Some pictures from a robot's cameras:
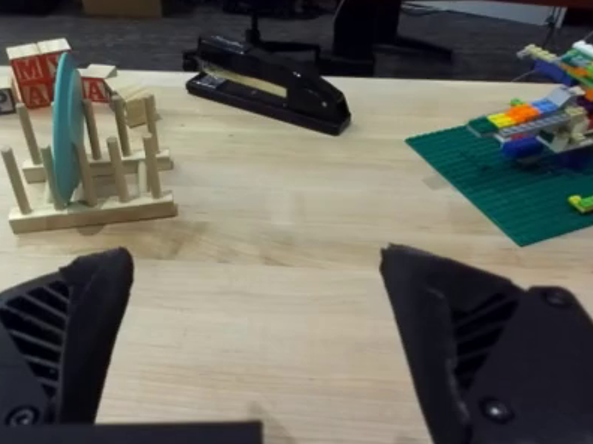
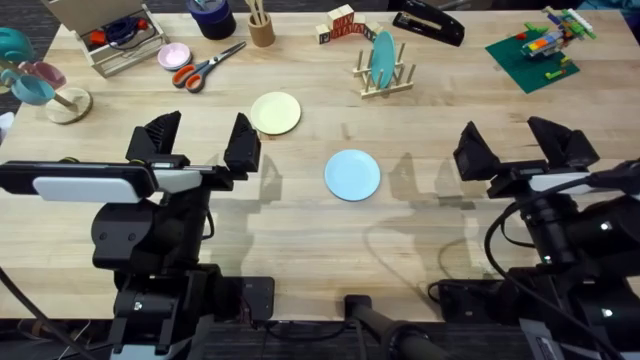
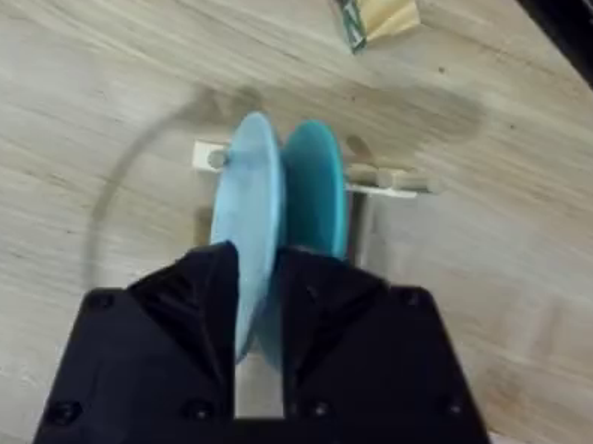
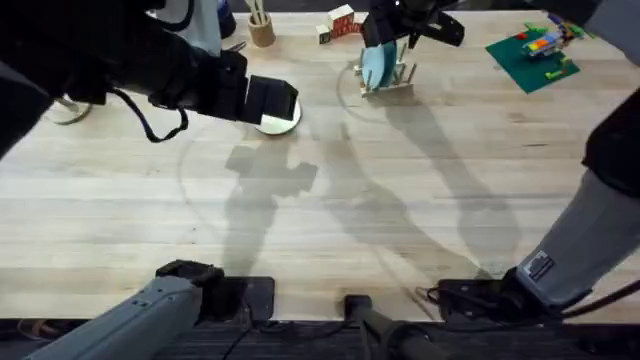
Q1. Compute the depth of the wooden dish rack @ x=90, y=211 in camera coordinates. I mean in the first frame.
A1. The wooden dish rack @ x=90, y=211 appears at a camera distance of 416 mm.

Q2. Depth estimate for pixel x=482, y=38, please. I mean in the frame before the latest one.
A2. From where the picture was taken, pixel x=482, y=38 is about 325 mm away.

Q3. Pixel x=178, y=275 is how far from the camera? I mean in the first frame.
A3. Pixel x=178, y=275 sits 389 mm from the camera.

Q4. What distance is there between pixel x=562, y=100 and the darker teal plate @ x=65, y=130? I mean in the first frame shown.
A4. As the crow flies, pixel x=562, y=100 to the darker teal plate @ x=65, y=130 is 379 mm.

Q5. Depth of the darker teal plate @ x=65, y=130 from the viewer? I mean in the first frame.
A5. The darker teal plate @ x=65, y=130 has a depth from the camera of 366 mm.

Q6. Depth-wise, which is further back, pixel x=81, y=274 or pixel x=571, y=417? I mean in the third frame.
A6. As for pixel x=81, y=274 and pixel x=571, y=417, the farther away is pixel x=571, y=417.

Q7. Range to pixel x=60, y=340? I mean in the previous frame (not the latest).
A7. The distance between the lens and pixel x=60, y=340 is 305 mm.

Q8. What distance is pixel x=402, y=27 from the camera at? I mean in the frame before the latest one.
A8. Looking through the camera, pixel x=402, y=27 is about 288 mm away.

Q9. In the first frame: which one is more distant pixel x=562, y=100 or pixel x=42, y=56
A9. Seen from the camera, of pixel x=562, y=100 and pixel x=42, y=56 the further one is pixel x=42, y=56.

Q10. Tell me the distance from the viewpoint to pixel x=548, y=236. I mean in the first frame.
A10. Measured from the camera, pixel x=548, y=236 is 440 mm away.

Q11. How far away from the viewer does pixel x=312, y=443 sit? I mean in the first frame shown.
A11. The depth at pixel x=312, y=443 is 300 mm.

